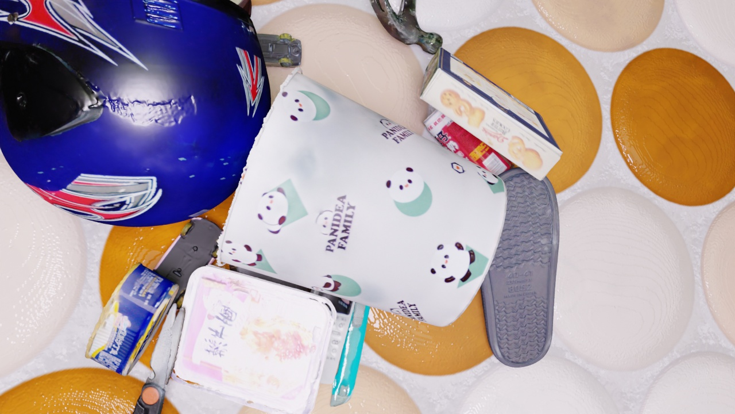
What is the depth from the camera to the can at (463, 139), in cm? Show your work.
Edges: (426, 118), (503, 172)
Real size across the line of sight ≈ 13.1 cm
Size in the image = √((503 - 426)² + (172 - 118)²) = 94 px
Focal length ≈ 530 px
Depth = focal length × real size / size in the image = 530 × 13.1 / 94 = 73.9 cm
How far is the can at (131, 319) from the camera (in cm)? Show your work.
Edges: (156, 272), (103, 365)
Real size across the line of sight ≈ 11.4 cm
Size in the image = √((156 - 103)² + (365 - 272)²) = 107 px
Depth = focal length × real size / size in the image = 530 × 11.4 / 107 = 56.5 cm
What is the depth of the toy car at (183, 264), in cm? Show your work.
Edges: (208, 220), (174, 301)
Real size across the line of sight ≈ 10.5 cm
Size in the image = √((208 - 174)² + (301 - 220)²) = 88 px
Depth = focal length × real size / size in the image = 530 × 10.5 / 88 = 63.2 cm
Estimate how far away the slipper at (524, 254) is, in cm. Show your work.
Edges: (525, 171), (511, 367)
Real size across the line of sight ≈ 26.6 cm
Size in the image = √((525 - 511)² + (367 - 171)²) = 196 px
Depth = focal length × real size / size in the image = 530 × 26.6 / 196 = 71.9 cm
